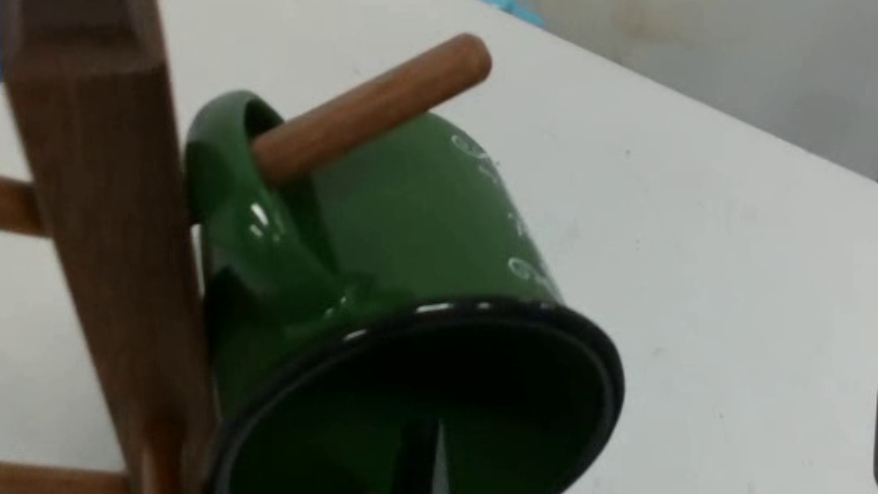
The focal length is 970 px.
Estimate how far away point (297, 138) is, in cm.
17.3
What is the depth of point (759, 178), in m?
0.576
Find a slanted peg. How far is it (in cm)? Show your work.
Location: (380, 97)
Edge pixels: (260, 165), (488, 51)
Size in the image = sqrt((488 - 260)**2 + (165 - 51)**2) = 255 px
True size ~ 4.5 cm
Depth = focal length * true size / size in the image = 970 * 4.5 / 255 = 17.1 cm
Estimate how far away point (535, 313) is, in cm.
18.4
